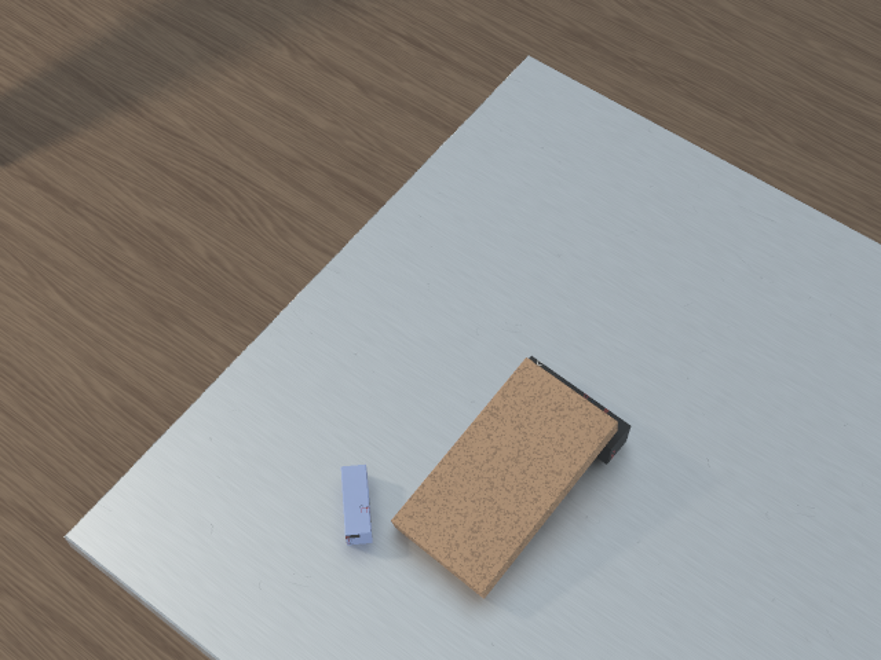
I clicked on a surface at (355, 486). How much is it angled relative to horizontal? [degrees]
0
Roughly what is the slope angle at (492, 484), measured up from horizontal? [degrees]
11
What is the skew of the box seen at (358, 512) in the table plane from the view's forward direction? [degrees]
6
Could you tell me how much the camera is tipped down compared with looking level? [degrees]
59
